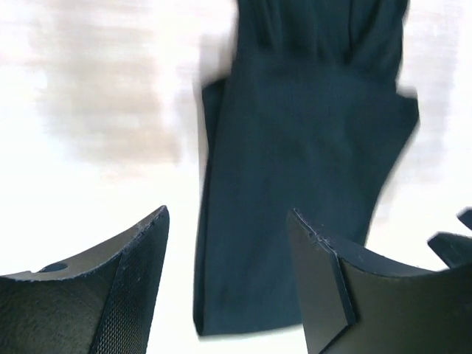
Q: How much do the fingers need to go left or right to get in line with the black cloth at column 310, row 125? In cm, please.
A: Right 6.8 centimeters
Q: What is the depth gap between the gripper fingertips and the black cloth, along the approach direction only? In cm, please.
A: Roughly 11.2 centimeters
